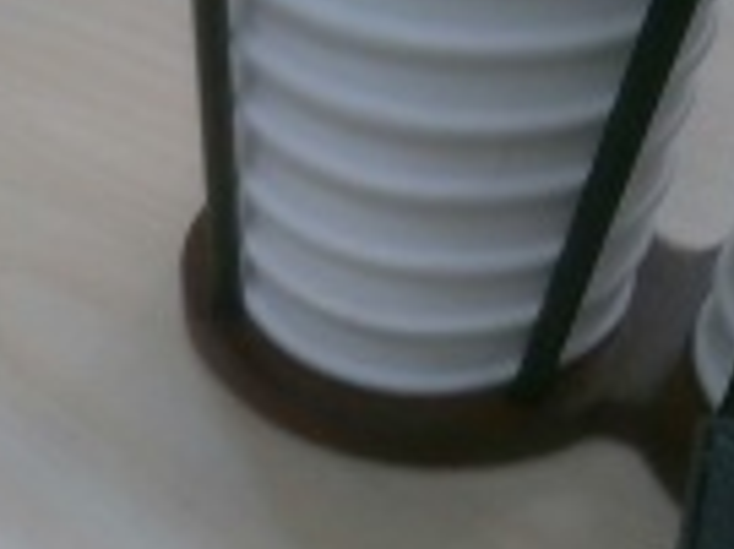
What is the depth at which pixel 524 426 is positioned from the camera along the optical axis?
24.1 cm

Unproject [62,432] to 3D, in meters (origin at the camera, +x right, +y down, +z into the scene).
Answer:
(-0.065, 0.034, 0.245)

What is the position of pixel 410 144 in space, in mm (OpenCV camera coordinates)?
(6, -21, 206)

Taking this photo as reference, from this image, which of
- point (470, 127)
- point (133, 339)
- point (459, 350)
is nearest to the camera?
point (470, 127)

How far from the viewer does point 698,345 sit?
250 millimetres

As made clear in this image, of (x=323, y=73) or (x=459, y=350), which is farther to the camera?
(x=459, y=350)

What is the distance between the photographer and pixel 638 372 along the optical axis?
0.251 m

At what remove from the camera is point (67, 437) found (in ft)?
0.800

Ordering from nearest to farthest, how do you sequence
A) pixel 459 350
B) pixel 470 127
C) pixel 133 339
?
pixel 470 127 → pixel 459 350 → pixel 133 339

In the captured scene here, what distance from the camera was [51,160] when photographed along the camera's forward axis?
1.050 ft

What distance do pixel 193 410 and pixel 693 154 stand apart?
15.3cm

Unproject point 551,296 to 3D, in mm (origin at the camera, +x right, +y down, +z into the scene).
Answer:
(32, 5, 227)

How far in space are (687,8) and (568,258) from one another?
0.160 ft

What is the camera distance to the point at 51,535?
224 mm

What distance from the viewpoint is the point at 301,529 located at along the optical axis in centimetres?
22.9

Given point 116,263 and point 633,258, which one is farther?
point 116,263

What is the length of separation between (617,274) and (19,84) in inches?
7.70

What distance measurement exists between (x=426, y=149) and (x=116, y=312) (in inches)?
3.98

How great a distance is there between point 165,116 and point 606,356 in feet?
0.486

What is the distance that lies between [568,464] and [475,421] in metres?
0.022

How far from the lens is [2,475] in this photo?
0.770ft

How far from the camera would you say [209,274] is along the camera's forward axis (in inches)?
10.41
